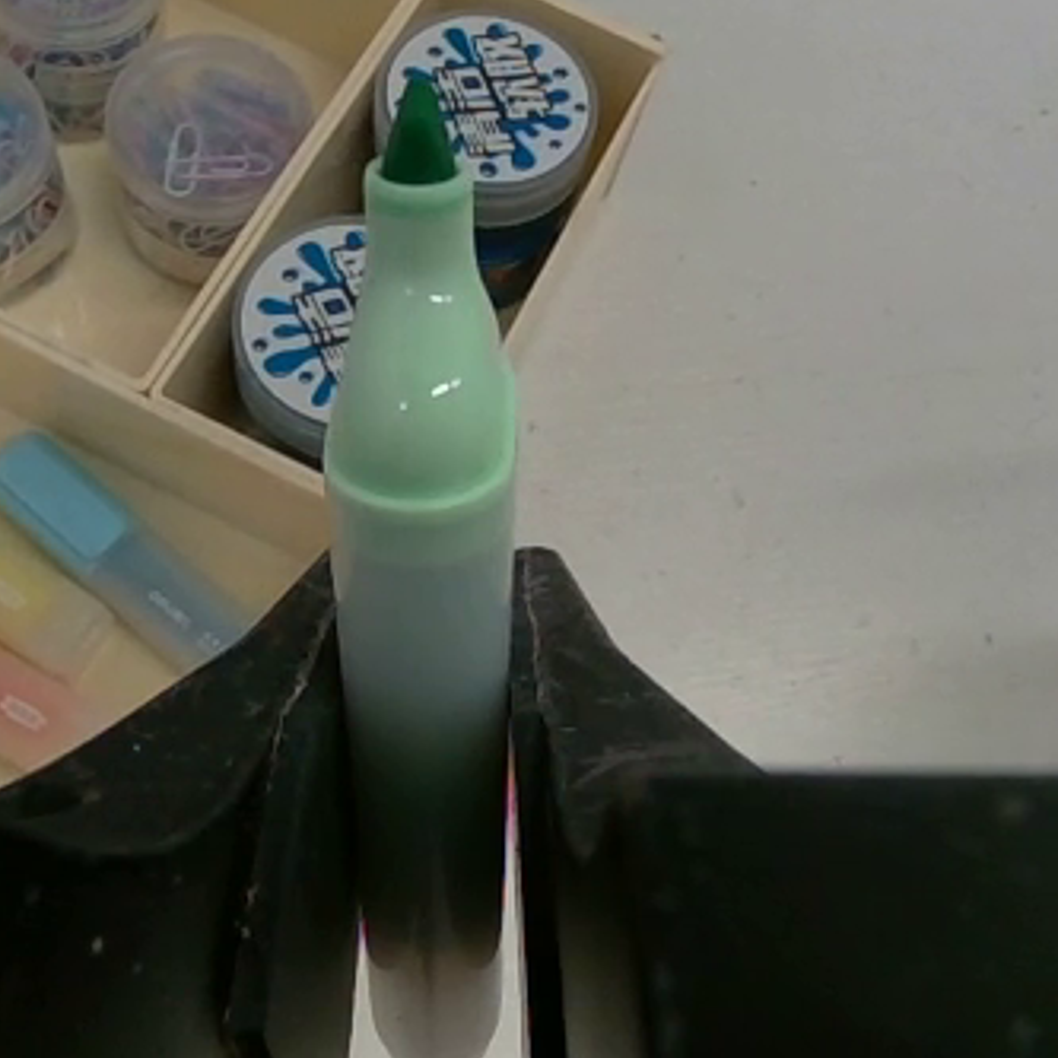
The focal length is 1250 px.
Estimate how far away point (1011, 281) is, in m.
0.441
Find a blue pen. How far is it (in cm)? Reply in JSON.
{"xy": [52, 500], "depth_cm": 34.7}
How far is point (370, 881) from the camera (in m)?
0.093
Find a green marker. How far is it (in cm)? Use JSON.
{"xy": [420, 446], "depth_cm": 8.8}
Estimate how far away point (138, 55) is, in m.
0.361
